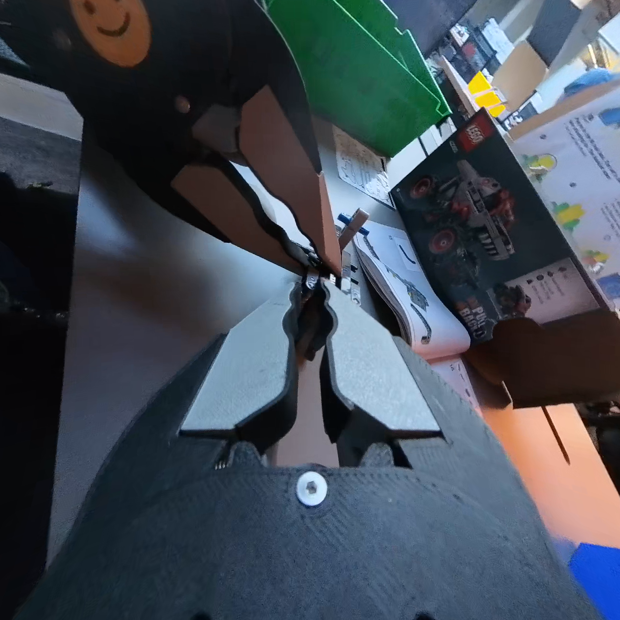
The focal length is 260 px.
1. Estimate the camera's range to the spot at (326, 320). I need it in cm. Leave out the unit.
11.5
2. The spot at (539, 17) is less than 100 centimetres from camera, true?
nope
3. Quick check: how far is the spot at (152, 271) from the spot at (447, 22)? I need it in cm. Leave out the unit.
176.1
